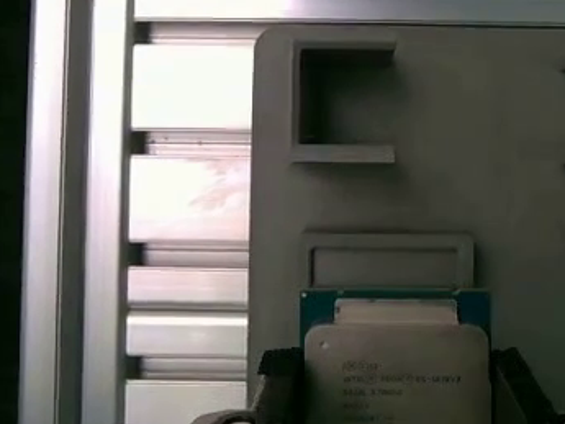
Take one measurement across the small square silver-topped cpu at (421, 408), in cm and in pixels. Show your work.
True span ≈ 4.2 cm
Edge pixels: (307, 408), (490, 408)
Apparent span = 490 - 307 = 183 px
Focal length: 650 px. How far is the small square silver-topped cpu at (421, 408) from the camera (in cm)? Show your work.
Depth = focal length * true span / apparent span = 650 * 4.2 / 183 = 14.9 cm
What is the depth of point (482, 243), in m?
0.23
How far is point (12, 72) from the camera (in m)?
1.08
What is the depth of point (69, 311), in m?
0.23
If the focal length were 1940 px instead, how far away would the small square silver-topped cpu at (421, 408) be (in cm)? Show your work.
Depth = focal length * true span / apparent span = 1940 * 4.2 / 183 = 44.5 cm
